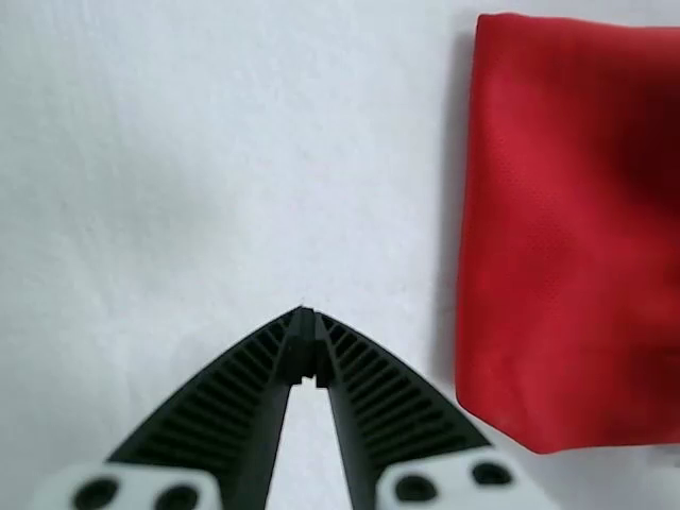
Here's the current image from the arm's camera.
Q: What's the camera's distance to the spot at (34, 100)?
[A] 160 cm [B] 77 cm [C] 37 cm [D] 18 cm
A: [D]
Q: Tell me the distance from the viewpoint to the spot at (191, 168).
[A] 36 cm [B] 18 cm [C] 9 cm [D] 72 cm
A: [B]
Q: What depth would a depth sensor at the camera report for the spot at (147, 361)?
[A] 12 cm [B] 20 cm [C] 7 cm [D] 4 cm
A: [B]
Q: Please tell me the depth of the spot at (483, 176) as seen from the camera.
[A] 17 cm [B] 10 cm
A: [A]
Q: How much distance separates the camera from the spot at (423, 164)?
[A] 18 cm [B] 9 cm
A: [A]
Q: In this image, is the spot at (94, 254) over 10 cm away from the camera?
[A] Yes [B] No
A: [A]
